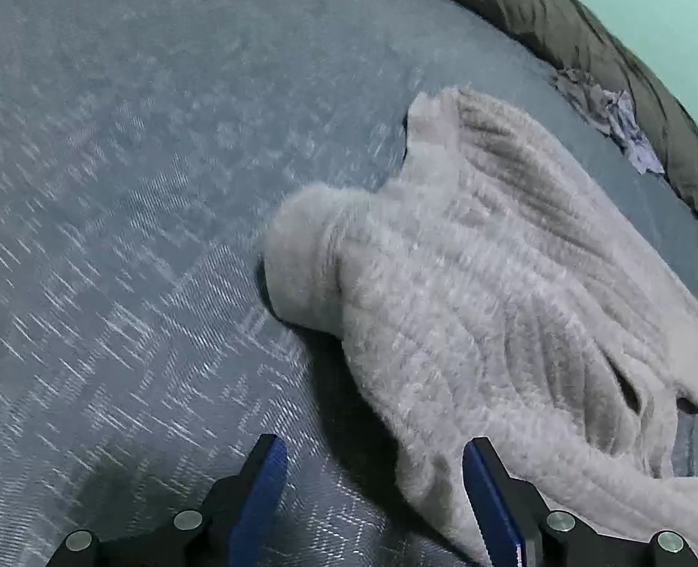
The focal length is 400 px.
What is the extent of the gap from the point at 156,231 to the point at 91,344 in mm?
58

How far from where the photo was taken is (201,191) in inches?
7.10

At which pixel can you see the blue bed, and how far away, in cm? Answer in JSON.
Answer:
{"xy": [52, 221], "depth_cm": 13.8}

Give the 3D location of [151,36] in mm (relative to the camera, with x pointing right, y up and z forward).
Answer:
(-155, 200, 238)

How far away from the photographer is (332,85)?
0.932ft

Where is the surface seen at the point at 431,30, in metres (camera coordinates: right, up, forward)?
(0.116, 0.390, 0.502)

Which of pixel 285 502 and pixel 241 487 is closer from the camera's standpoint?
pixel 241 487

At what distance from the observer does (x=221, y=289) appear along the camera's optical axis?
6.26 inches

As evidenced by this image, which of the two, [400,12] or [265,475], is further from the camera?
[400,12]

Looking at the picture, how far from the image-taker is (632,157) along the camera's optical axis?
63.8cm

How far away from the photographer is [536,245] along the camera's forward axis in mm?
245

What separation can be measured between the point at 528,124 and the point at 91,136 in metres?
0.31

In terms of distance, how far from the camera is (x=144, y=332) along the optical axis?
135mm

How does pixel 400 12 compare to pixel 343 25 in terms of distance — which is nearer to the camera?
pixel 343 25

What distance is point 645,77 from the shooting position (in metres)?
0.69

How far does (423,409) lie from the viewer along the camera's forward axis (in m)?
0.13

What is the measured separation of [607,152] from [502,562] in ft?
2.40

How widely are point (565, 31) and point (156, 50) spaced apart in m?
0.82
